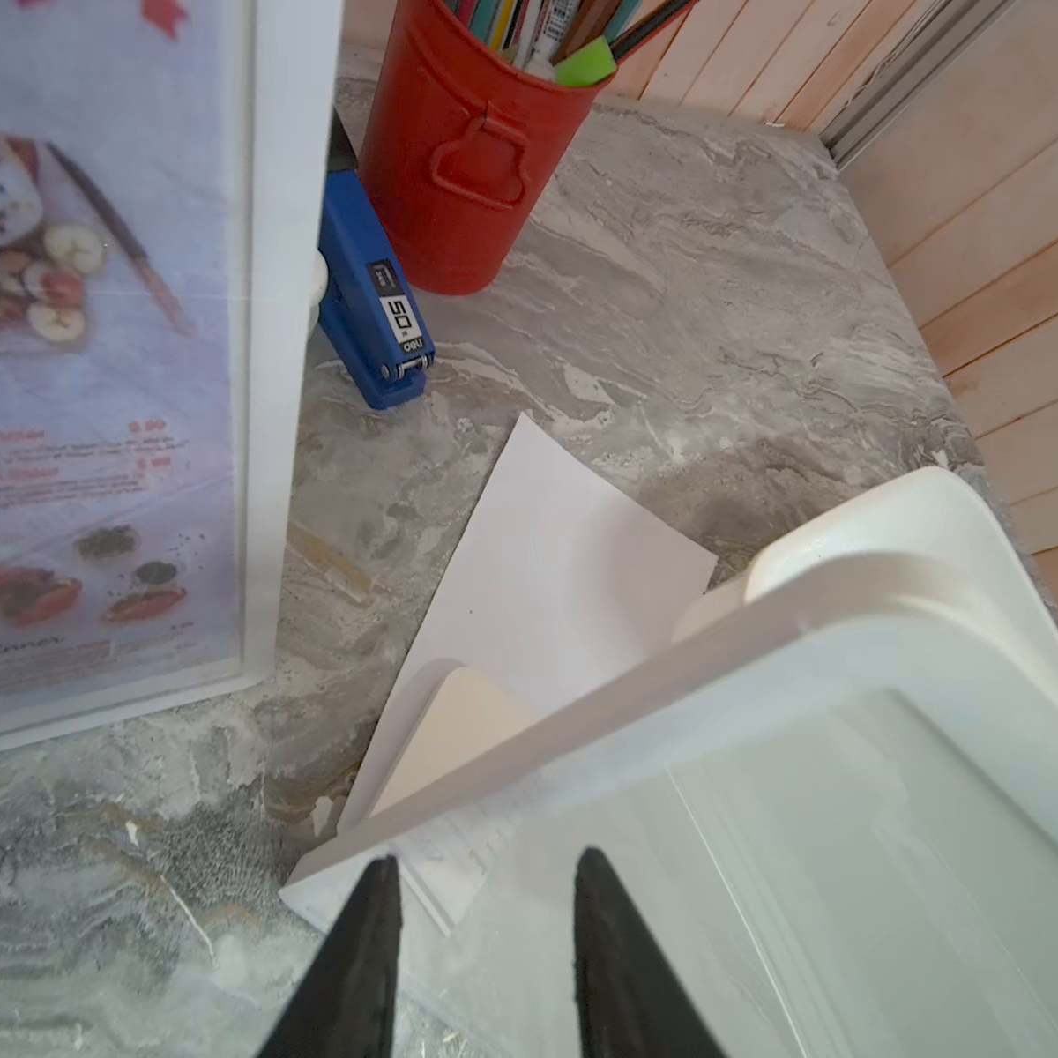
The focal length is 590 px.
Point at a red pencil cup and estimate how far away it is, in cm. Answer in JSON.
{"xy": [469, 130], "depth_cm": 23.5}
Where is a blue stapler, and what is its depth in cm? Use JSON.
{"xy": [369, 314], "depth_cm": 25.4}
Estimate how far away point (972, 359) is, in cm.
56.9
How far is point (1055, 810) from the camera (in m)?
0.071
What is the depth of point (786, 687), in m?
0.074
